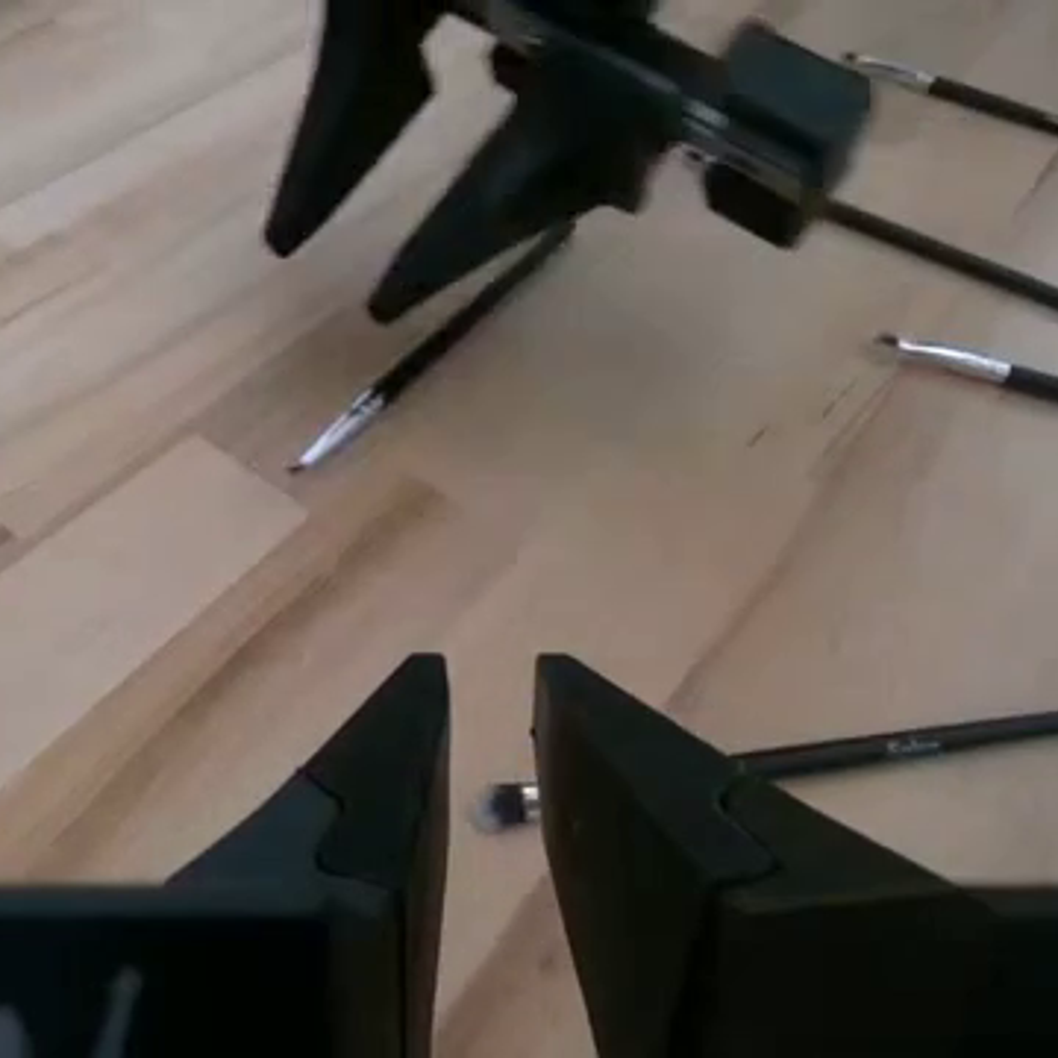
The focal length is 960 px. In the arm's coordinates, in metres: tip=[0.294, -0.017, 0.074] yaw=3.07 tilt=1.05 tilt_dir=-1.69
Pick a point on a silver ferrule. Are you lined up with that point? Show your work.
Silver ferrule: at (944, 357)
Where the gripper would land, going straight down: (423, 934)
Offset right in the picture ≈ 0.150 m
Offset up in the picture ≈ 0.160 m
Picture right, in the arm's axes = (cos(yaw), sin(yaw)) = (cos(3.07), sin(3.07)) = (-0.997, 0.072)
Picture up, in the arm's axes = (-sin(yaw), cos(yaw)) = (-0.072, -0.997)
Move = offset right × picture right + offset up × picture up = 0.150 × (-0.997, 0.072) + 0.160 × (-0.072, -0.997) = (-0.161, -0.149) m
New position = tip + move = (0.294, -0.017) + (-0.161, -0.149) = (0.133, -0.166) m
Distance to move = √((-0.161)² + (-0.149)²) = 0.219 m
Lined up (within 0.02 m)? 0.219 ≥ 0.02, so no
